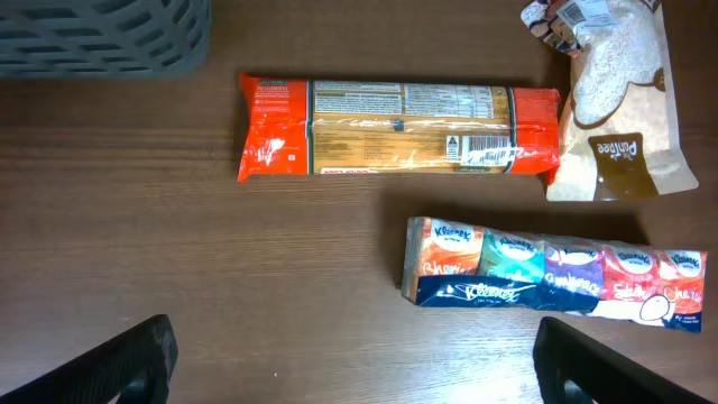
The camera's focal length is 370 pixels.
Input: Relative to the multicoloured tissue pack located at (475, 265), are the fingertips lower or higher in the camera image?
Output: lower
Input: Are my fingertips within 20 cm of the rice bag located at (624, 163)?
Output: nope
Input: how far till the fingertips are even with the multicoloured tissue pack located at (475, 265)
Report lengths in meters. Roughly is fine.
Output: 0.17
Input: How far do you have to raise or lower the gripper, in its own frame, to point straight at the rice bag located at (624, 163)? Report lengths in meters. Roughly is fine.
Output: 0.04 down
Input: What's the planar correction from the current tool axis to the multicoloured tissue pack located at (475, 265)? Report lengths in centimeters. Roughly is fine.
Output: 9 right, then 10 down
